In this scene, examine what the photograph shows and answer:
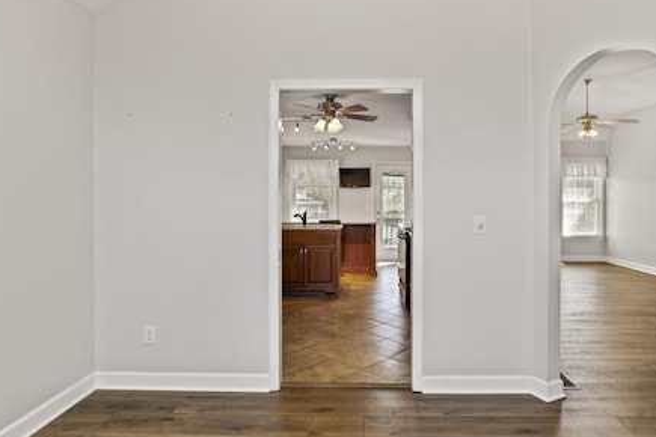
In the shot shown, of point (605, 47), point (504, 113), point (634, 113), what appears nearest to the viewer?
point (605, 47)

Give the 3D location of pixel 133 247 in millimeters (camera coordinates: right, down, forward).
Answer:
(-1306, 194, 3184)

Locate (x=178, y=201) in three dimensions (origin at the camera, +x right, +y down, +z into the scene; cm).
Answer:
(-100, -12, 314)

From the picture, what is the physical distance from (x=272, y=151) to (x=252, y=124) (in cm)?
23

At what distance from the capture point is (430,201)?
296cm

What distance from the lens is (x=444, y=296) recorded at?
9.78 feet

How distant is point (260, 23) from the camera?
3029 millimetres

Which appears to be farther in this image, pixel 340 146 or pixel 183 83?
pixel 340 146

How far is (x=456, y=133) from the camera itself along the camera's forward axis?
115 inches

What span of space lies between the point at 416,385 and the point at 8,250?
2513 mm

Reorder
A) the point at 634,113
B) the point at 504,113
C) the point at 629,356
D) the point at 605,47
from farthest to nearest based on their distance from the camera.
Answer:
the point at 634,113 → the point at 629,356 → the point at 504,113 → the point at 605,47

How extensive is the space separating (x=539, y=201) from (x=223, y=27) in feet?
7.85

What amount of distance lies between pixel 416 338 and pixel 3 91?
2769 mm

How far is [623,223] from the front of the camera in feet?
26.9

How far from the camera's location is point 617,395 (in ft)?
9.39

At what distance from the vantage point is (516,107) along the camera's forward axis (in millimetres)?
2861

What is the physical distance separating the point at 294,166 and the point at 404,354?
6.68 m

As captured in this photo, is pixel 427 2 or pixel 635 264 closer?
pixel 427 2

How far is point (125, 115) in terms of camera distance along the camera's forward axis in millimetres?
3146

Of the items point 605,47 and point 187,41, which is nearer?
point 605,47

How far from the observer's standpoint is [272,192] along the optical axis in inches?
121

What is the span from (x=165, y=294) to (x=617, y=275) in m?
7.29

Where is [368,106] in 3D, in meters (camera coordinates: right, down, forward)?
(0.59, -1.58, 6.23)
